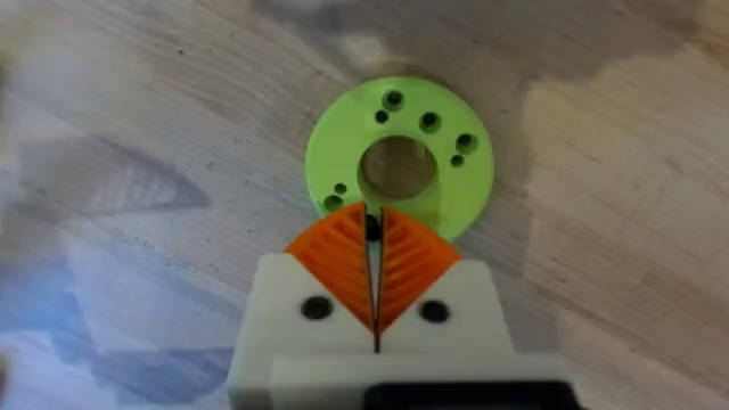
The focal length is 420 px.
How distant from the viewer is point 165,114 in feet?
0.702

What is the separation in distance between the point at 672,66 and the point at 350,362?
7.49 inches

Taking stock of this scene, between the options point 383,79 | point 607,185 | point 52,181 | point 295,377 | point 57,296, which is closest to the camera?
point 295,377

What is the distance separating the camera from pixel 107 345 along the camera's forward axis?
0.271 meters

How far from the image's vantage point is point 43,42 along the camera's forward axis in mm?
207

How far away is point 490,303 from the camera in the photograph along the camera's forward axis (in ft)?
0.472

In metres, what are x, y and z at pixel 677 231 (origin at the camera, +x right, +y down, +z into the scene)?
(0.158, 0.017, 0.213)

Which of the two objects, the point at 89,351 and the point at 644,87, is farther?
the point at 89,351

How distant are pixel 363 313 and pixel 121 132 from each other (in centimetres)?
16.6

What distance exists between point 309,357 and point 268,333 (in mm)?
20

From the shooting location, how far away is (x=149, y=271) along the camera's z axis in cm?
24.9

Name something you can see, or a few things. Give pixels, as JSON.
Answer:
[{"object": "small dark screw", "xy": [370, 228]}, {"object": "lime-green ring disc", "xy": [341, 136]}]

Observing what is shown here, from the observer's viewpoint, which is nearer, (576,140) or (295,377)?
(295,377)

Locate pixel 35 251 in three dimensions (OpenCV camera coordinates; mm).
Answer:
(-201, 31, 250)

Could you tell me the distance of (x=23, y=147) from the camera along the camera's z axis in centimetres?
22.7

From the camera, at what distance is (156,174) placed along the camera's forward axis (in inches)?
8.91

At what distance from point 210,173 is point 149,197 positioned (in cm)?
4.0

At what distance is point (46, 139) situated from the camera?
22.4 cm
